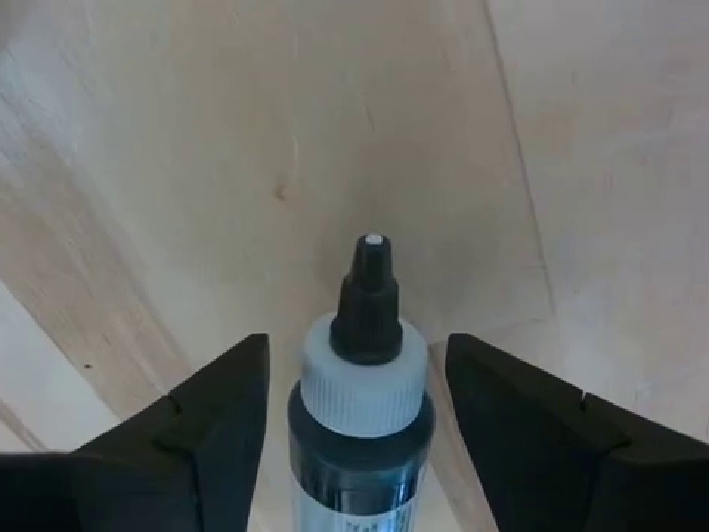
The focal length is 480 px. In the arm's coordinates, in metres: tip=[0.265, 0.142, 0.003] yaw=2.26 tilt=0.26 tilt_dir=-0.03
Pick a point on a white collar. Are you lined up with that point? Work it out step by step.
White collar: pixel (359, 387)
Going straight down, the gripper lands at: (359, 350)
Offset right in the image ≈ 0.001 m
Offset up in the image ≈ 0.009 m, ignoring height (the point only appears below the landing spot because of the viewpoint)
Image right, in the arm's axes = (cos(yaw), sin(yaw)) = (cos(2.26), sin(2.26)) = (-0.636, 0.772)
Image up, in the arm's axes = (-sin(yaw), cos(yaw)) = (-0.772, -0.636)
Move = offset right × image right + offset up × image up = 0.001 × (-0.636, 0.772) + 0.009 × (-0.772, -0.636) = (-0.008, -0.005) m
Target = tip + move = (0.265, 0.142) + (-0.008, -0.005) = (0.257, 0.137) m
Length of the move = √((-0.008)² + (-0.005)²) = 0.009 m
Lined up (within 0.02 m)? 0.009 < 0.02, so yes
